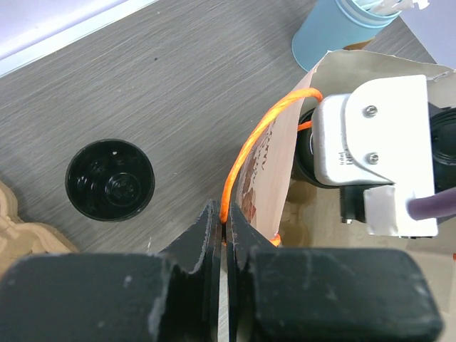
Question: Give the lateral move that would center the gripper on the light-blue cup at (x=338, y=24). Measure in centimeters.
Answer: 16.6 right

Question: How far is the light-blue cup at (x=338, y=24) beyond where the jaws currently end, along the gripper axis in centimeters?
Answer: 34.2

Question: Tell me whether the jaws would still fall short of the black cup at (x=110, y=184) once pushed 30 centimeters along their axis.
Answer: Nope.

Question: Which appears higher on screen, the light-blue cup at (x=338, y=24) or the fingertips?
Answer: The light-blue cup at (x=338, y=24).

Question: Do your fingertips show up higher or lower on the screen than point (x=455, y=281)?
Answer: Higher.

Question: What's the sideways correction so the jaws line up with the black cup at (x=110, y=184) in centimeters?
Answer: 15.6 left

